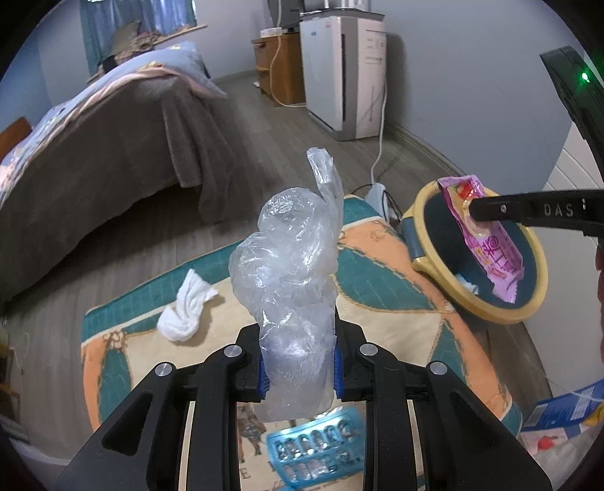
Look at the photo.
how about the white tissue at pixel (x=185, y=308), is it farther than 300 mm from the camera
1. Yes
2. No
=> 2
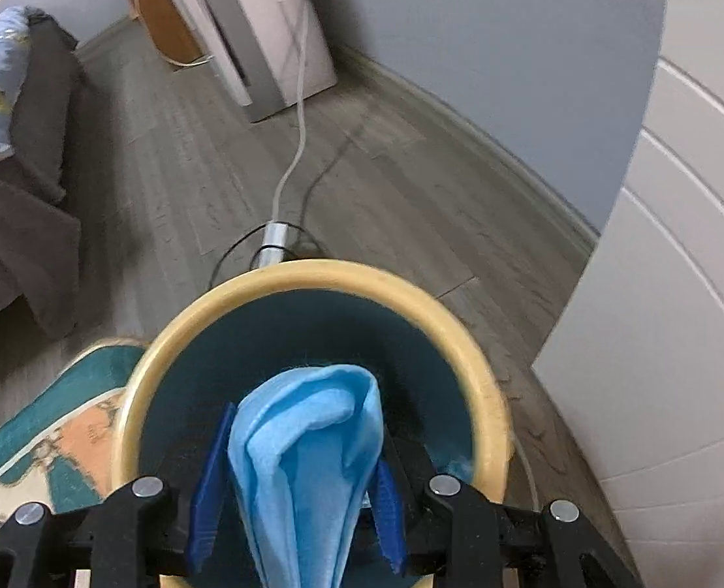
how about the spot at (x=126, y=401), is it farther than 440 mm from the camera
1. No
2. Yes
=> 1
